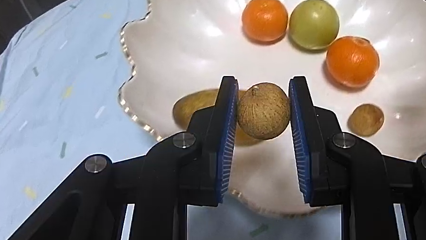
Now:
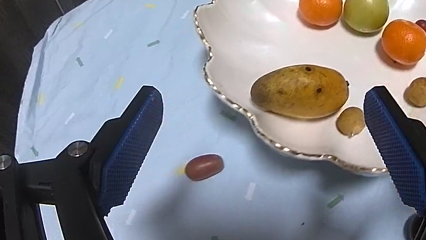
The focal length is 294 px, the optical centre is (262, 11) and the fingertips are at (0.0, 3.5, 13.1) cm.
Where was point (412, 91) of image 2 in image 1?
[355, 119]
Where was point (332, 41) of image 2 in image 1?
[275, 58]
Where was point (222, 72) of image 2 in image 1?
[144, 91]
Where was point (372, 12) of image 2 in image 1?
[317, 27]
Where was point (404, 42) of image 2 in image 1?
[348, 62]
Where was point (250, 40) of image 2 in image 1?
[187, 55]
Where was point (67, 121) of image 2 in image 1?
[21, 128]
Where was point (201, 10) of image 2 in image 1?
[130, 27]
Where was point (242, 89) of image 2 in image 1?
[165, 108]
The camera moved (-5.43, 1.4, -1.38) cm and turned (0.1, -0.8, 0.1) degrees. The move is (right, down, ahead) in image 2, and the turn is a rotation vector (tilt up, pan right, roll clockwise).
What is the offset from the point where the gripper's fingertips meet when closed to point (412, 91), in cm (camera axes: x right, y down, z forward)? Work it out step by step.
In image 1: (355, 119)
Lens distortion: too large to triangulate
Depth ≈ 22.2 cm
Right of the camera ≈ 12.9 cm
Down from the camera ≈ 6.9 cm
Offset = (right, down, depth) − fingertips = (12.9, 6.9, 22.2) − (0.0, 3.5, 13.1) = (12.9, 3.4, 9.1) cm
Between the fingers? no
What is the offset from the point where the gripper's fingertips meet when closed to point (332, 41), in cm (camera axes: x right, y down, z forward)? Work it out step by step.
In image 1: (275, 58)
Lens distortion: small
With the camera's turn undone = (275, 58) rotated by (-0.1, 0.8, -0.1) degrees = (279, 59)
Disparity in x = 279 − 332 = -53 px
Pixels from centre = 279 − 262 = 17 px
Depth = (focal length × move right − pixels from centre × move ahead) ÷ disparity = (294 × (-5.43) − 17 × (-1.38)) ÷ (-53) = (-1596.42 − (-23.46)) ÷ (-53) = -1572.96 ÷ (-53) = 29.7 cm
Right of the camera = (x − centre x) × depth ÷ focal length = (332 − 262) × 29.7 ÷ 294 = 7.1 cm
Down from the camera = (y − centre y) × depth ÷ focal length = (41 − 11) × 29.7 ÷ 294 = 3.0 cm
Offset = (right, down, depth) − fingertips = (7.1, 3.0, 29.7) − (0.0, 3.5, 13.1) = (7.1, -0.5, 16.6) cm
Between the fingers? no
